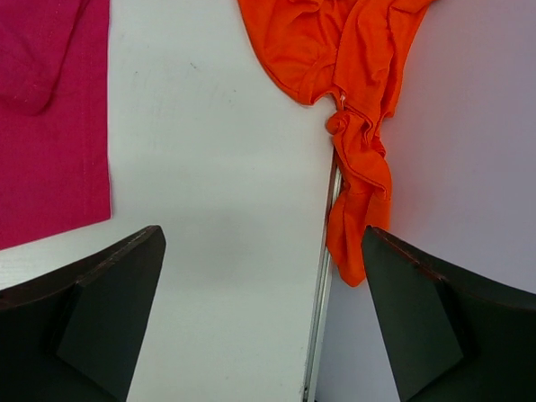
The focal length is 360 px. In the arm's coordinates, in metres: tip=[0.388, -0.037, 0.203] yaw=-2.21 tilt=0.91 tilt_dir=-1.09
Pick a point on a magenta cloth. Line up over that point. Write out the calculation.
Magenta cloth: at (42, 177)
Where the gripper would land: (158, 196)
Offset right in the picture ~ -0.091 m
Offset up in the picture ~ 0.020 m
Picture right, in the arm's axes = (cos(yaw), sin(yaw)) = (cos(-2.21), sin(-2.21)) = (-0.597, -0.803)
Picture up, in the arm's axes = (-sin(yaw), cos(yaw)) = (0.803, -0.597)
Move = offset right * picture right + offset up * picture up = -0.091 * (-0.597, -0.803) + 0.020 * (0.803, -0.597) = (0.070, 0.061) m
Goal = tip + move = (0.388, -0.037) + (0.070, 0.061) = (0.458, 0.024) m
Length of the move = sqrt(0.070**2 + 0.061**2) = 0.093 m
Lined up to begin with (within 0.02 m)? 0.093 >= 0.02, so no
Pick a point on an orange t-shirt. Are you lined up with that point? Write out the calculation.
Orange t-shirt: at (332, 32)
Where the gripper would land: (158, 196)
Offset right in the picture ~ 0.196 m
Offset up in the picture ~ 0.177 m
Picture right, in the arm's axes = (cos(yaw), sin(yaw)) = (cos(-2.21), sin(-2.21)) = (-0.597, -0.803)
Picture up, in the arm's axes = (-sin(yaw), cos(yaw)) = (0.803, -0.597)
Move = offset right * picture right + offset up * picture up = 0.196 * (-0.597, -0.803) + 0.177 * (0.803, -0.597) = (0.025, -0.263) m
Goal = tip + move = (0.388, -0.037) + (0.025, -0.263) = (0.413, -0.300) m
Length of the move = sqrt(0.025**2 + (-0.263)**2) = 0.264 m
Lined up (within 0.02 m)? 0.264 >= 0.02, so no
